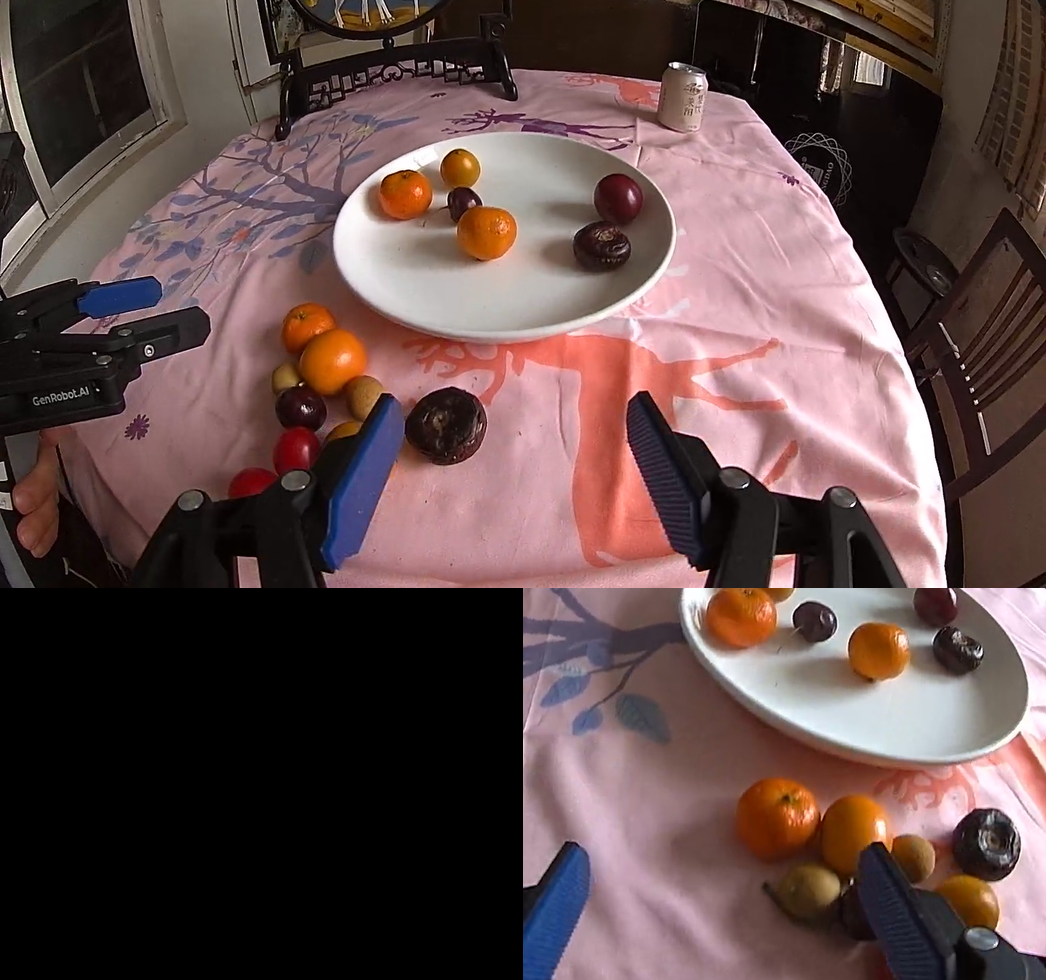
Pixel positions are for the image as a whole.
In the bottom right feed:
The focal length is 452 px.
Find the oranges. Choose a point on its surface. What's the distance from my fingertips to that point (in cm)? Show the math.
Where the fingertips would meet: at (720, 846), depth ≈ 13.1 cm
Oranges: at (741, 617), depth ≈ 27.2 cm
Forward = object depth − fingertip depth = 27.2 − 13.1 = 14.1 cm
Right of the fingertips ≈ 1.2 cm
Down from the fingertips ≈ -10.4 cm
Total distance = √(forward² + right² + down²) = √(14.1² + 1.2² + (-10.4)²) = 17.6 cm
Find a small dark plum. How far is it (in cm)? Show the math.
Pixel: (813, 621)
Edges: (798, 605), (831, 637)
Size in pixels = √((831 − 798)² + (637 − 605)²) = 46 px
Actual size ≈ 3.1 cm
Depth = focal length × actual size / size in pixels = 452 × 3.1 / 46 = 30.5 cm
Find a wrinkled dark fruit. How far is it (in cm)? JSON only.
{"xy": [987, 843], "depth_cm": 19.3}
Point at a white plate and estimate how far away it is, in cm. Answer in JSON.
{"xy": [905, 734], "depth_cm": 25.7}
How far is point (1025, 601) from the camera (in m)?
0.410
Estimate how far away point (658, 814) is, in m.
0.213
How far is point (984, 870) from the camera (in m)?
0.185
